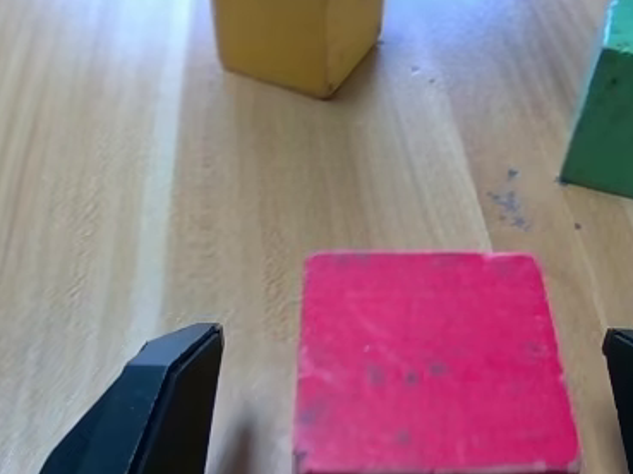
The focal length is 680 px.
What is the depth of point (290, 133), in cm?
19.3
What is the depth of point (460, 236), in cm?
16.8
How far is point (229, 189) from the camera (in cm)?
17.9
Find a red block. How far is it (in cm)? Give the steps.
Location: (438, 450)
Edge pixels: (295, 407), (568, 407)
Apparent span = 568 - 295 = 273 px
Real span ≈ 3.8 cm
Distance = focal length · real span / apparent span = 680 · 3.8 / 273 = 9.5 cm
